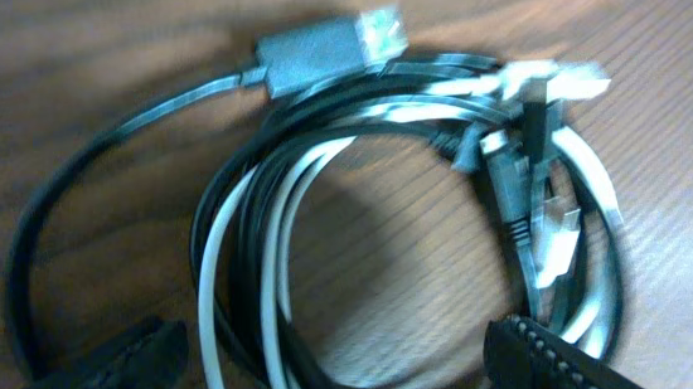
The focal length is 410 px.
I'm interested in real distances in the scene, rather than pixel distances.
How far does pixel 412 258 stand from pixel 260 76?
7.0 cm

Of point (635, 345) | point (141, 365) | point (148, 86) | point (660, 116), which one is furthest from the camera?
point (660, 116)

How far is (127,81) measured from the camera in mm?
103

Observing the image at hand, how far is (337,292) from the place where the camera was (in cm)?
11.7

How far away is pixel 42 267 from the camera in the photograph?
91 mm

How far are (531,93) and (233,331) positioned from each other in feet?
0.332

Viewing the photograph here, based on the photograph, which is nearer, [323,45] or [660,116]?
[323,45]

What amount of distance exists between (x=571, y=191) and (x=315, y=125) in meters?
0.084

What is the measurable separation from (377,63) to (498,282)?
8.3 cm

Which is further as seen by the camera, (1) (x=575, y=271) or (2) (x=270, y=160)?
(1) (x=575, y=271)

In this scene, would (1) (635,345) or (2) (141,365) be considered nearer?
(2) (141,365)

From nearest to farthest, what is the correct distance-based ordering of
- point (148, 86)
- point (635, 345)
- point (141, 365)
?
point (141, 365) < point (148, 86) < point (635, 345)

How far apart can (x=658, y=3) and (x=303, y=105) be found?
19.4 cm

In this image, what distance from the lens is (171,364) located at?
0.097m

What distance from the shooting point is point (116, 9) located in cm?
10.4

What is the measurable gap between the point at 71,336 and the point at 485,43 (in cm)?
15.6

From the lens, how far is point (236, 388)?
0.339 feet

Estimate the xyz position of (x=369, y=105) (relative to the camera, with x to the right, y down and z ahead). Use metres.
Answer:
(0.006, -0.025, 0.115)

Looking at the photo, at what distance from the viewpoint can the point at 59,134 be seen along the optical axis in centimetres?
9.6

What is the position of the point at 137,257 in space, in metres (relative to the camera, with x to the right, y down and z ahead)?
(-0.051, 0.015, 0.099)

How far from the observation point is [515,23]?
15.8cm

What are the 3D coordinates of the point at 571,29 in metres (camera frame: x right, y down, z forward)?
(0.093, -0.068, 0.170)

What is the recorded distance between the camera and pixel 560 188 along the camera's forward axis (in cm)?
13.0
